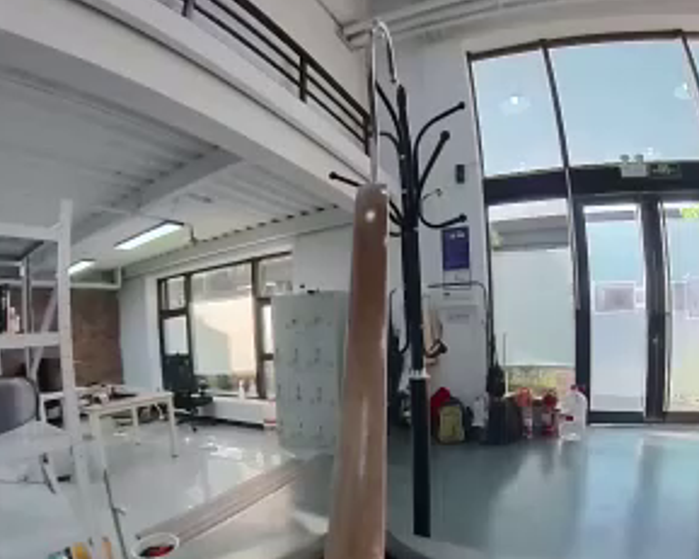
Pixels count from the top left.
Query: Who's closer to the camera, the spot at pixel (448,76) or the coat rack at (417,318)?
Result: the coat rack at (417,318)
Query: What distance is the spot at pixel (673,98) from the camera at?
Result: 2.94 metres
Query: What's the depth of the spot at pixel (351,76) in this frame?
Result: 4.22 metres
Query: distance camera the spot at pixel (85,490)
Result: 1.15 metres
